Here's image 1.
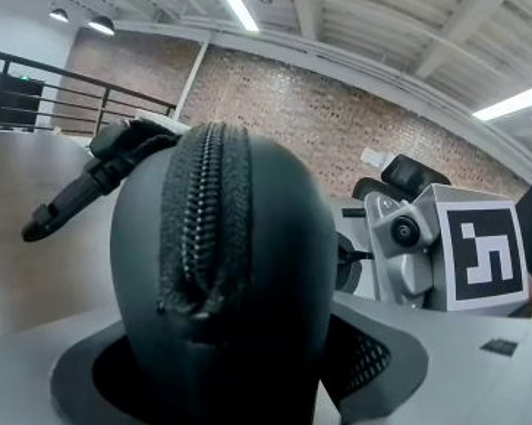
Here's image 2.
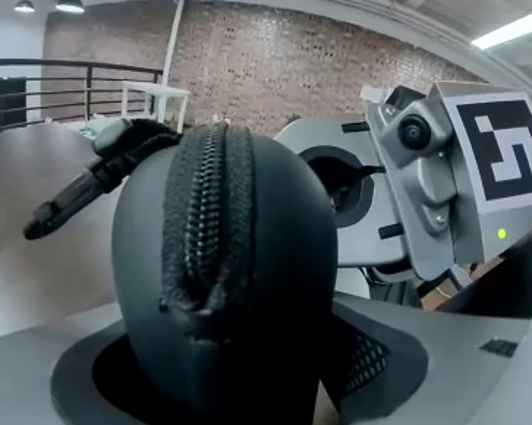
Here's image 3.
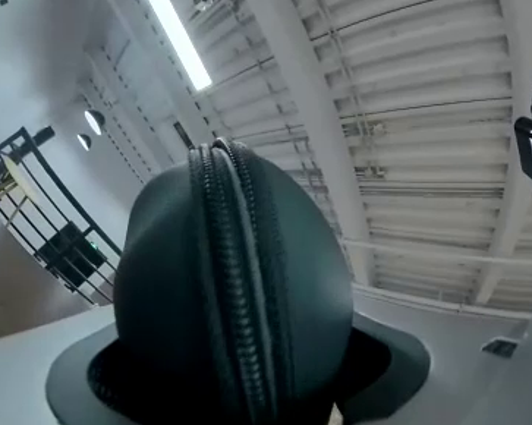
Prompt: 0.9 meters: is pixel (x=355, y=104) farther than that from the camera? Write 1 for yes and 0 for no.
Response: 1

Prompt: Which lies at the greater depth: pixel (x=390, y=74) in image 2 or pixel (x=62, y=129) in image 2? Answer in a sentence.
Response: Given pixel (x=390, y=74) in image 2 and pixel (x=62, y=129) in image 2, the farther one from the lens is pixel (x=390, y=74) in image 2.

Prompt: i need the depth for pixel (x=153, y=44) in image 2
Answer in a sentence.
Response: Pixel (x=153, y=44) in image 2 is at a depth of 3.10 meters.

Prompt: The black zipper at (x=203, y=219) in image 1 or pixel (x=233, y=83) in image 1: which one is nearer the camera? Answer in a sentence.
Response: Depth-wise, of the black zipper at (x=203, y=219) in image 1 and pixel (x=233, y=83) in image 1, the nearer is the black zipper at (x=203, y=219) in image 1.

